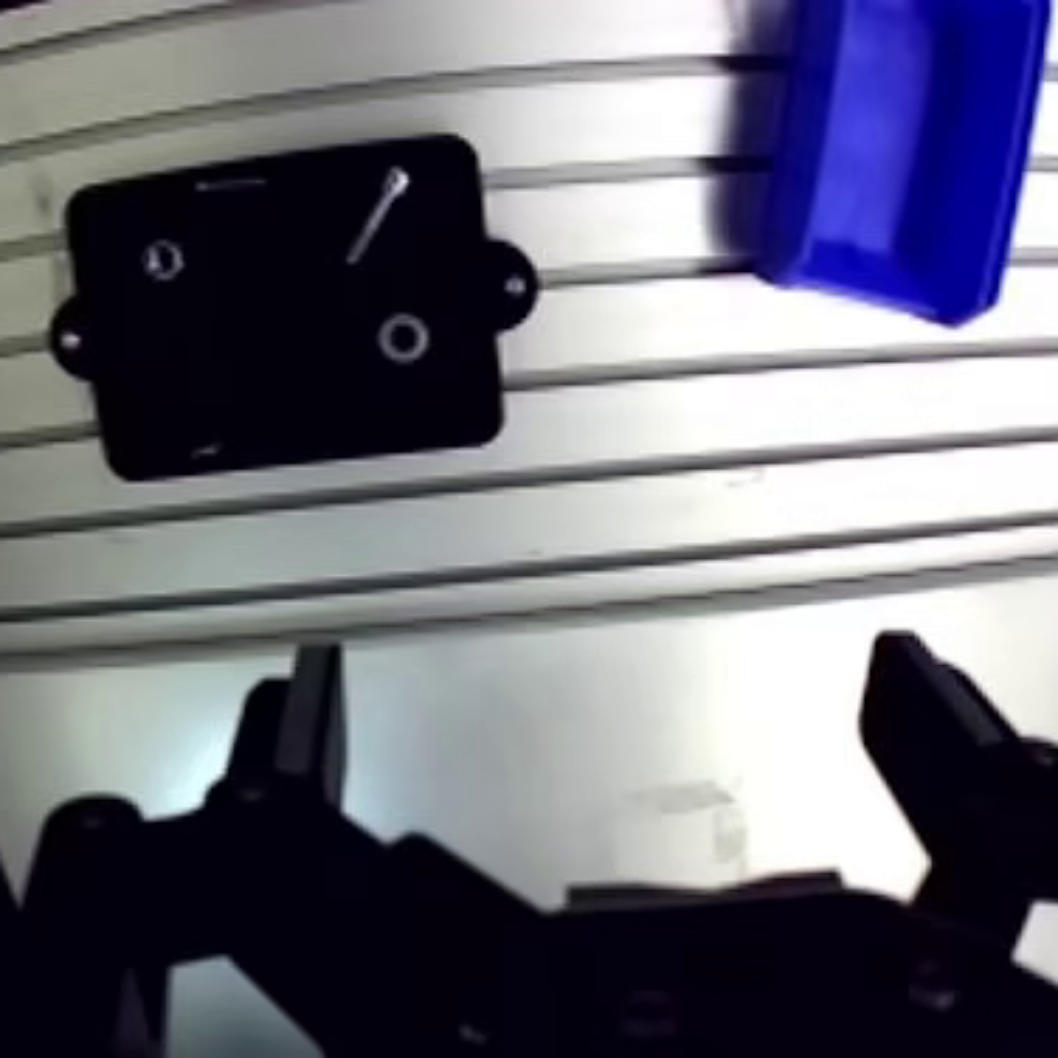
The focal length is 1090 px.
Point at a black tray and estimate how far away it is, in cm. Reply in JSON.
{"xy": [251, 395], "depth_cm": 52.2}
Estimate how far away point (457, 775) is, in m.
0.595
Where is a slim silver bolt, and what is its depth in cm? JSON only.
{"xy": [372, 223], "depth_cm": 49.0}
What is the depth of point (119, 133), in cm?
49.5
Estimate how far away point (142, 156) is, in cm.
49.3
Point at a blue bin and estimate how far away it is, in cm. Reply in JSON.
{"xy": [904, 144], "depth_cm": 47.6}
